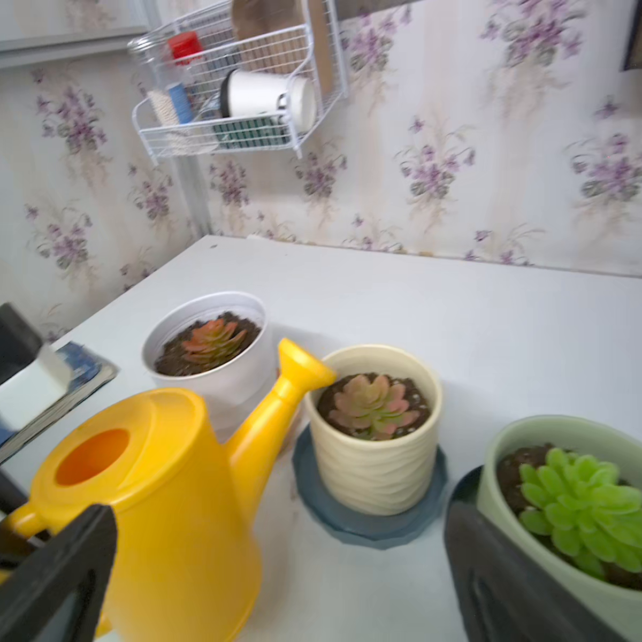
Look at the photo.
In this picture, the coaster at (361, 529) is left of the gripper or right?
right
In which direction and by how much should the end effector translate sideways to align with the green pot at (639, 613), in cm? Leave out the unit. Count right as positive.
17.2
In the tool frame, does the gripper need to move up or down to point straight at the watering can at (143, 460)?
down
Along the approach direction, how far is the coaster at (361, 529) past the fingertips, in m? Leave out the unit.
0.129
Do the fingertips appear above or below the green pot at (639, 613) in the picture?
above
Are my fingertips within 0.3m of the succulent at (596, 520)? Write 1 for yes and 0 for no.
1
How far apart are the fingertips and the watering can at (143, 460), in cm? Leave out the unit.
10.4
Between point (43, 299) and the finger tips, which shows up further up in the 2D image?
point (43, 299)
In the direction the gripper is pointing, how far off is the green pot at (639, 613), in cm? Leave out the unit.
3.3
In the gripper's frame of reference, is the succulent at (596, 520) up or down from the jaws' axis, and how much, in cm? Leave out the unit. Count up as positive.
-8.8
